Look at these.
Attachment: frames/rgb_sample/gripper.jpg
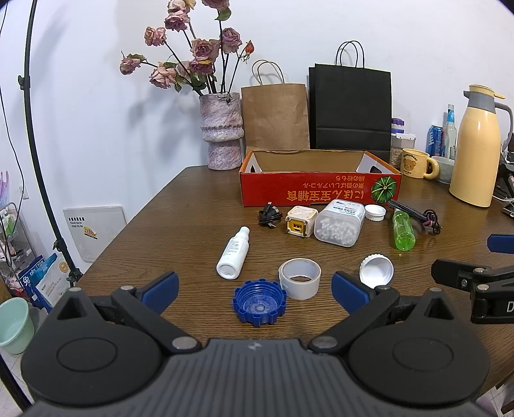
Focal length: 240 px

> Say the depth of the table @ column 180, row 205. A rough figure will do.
roughly 507 mm
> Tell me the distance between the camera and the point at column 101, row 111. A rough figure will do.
roughly 766 mm
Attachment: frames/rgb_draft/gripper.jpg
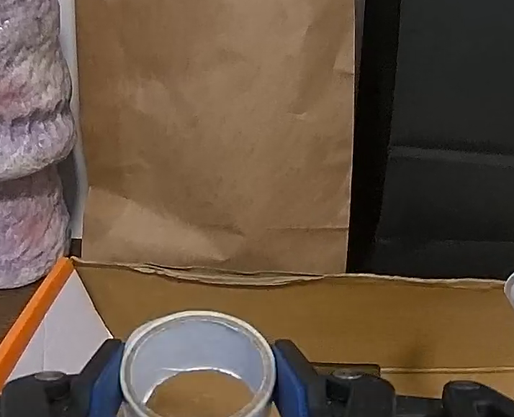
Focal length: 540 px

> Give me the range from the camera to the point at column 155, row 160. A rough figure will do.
roughly 394 mm
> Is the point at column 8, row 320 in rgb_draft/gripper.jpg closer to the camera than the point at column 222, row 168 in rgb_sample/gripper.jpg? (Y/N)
Y
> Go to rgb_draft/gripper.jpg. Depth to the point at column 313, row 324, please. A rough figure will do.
roughly 315 mm
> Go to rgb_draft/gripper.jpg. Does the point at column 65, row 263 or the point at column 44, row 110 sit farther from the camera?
the point at column 44, row 110
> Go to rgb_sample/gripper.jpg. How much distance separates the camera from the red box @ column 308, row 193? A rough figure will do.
roughly 454 mm
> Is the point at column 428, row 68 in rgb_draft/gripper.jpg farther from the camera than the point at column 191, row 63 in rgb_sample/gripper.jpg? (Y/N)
N
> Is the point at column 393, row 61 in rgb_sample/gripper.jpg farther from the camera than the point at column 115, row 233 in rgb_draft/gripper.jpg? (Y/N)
Y
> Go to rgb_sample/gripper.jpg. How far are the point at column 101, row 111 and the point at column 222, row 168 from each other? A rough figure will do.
roughly 594 mm
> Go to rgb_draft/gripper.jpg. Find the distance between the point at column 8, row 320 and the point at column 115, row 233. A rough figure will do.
roughly 109 mm
